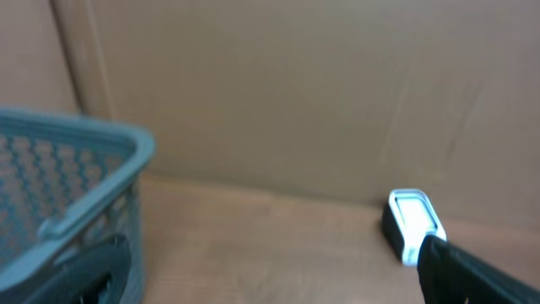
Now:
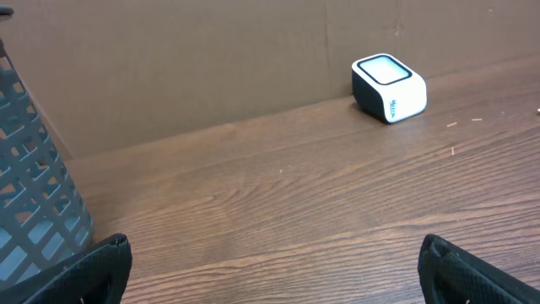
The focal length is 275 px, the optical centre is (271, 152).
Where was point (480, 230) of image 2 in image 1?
out of view
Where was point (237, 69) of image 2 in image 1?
[290, 155]
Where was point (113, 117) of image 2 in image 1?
[171, 152]
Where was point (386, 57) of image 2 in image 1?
[420, 200]
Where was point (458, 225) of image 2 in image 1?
out of view
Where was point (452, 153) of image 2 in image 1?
out of view
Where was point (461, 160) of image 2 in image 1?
out of view
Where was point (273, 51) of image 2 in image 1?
[326, 153]
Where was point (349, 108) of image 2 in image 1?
[374, 225]
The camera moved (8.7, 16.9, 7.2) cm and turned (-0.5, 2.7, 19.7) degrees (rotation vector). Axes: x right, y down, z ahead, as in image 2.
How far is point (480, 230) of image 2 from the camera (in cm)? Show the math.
Same point in image 1: out of view, so can't triangulate
Depth ≈ 27.2 cm
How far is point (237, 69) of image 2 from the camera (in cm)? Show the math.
Same point in image 1: (290, 155)
Lens distortion: small
Without the rotation = (290, 155) rotated by (0.5, -2.7, -19.7) degrees = (277, 148)
Parallax in y = 148 - 69 = 79 px
Pixels from centre = 148 - 152 = -4 px
Depth = (focal length * move down - pixels from centre * move ahead) / parallax = (275 * 16.9 - (-4) * 7.2) / 79 = (4647.5 - (-28.8)) / 79 = 4676.3 / 79 = 59.2 cm
